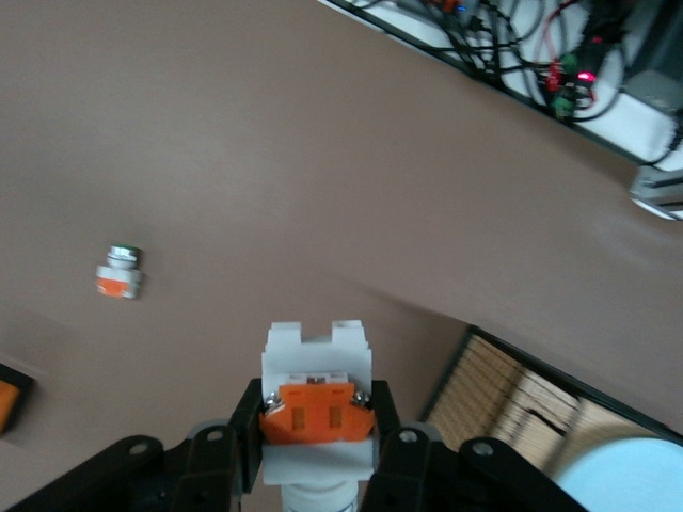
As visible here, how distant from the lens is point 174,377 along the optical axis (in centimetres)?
53.3

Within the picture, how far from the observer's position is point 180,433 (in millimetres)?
536

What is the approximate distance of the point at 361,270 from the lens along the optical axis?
53.0cm

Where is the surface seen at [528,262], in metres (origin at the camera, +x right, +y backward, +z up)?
(0.237, -0.532, -0.003)

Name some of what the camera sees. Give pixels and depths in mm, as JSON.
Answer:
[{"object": "red button", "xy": [317, 400], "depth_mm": 131}]

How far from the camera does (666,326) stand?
537mm

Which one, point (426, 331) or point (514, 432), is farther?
point (426, 331)

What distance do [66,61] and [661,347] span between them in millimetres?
846

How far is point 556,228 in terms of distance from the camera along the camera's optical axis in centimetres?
53.0

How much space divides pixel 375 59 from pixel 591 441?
48.2 centimetres

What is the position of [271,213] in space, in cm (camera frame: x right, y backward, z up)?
(-9.3, -52.5, 5.9)

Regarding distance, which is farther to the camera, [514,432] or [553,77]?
[553,77]

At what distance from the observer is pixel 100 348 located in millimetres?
530

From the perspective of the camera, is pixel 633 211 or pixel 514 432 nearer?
pixel 514 432

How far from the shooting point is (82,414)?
0.533m

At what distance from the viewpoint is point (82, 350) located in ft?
1.737

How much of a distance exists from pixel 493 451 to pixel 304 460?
0.060 metres

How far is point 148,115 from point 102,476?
0.517 metres
